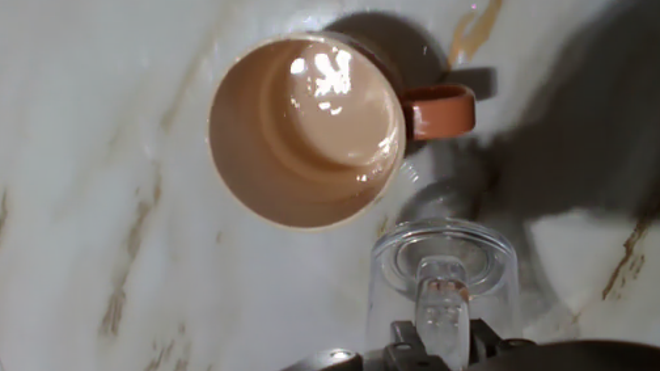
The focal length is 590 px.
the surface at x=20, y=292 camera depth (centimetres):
41
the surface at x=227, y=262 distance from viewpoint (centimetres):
38
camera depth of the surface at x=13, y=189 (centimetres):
39
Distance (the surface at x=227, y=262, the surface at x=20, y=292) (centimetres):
15
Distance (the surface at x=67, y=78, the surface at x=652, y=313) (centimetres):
37
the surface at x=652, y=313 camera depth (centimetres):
34
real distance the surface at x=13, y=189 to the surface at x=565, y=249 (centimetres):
35
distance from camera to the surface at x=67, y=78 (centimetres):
36
